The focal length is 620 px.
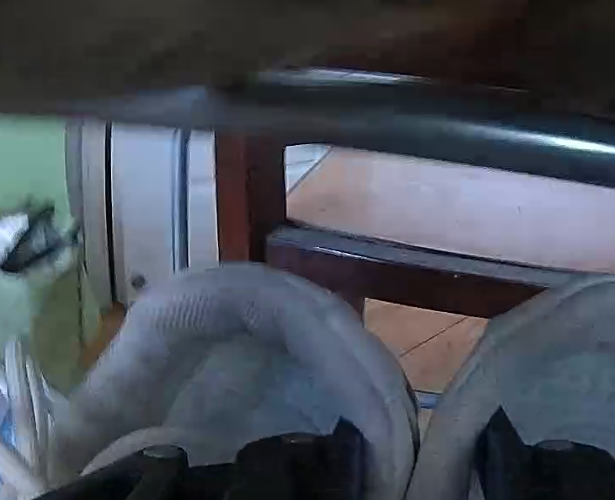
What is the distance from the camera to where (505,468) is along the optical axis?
0.304 ft

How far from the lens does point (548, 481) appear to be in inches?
3.35

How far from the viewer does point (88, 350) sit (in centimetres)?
101.8

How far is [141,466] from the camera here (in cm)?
8.9

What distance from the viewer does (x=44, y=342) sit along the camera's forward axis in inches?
34.66
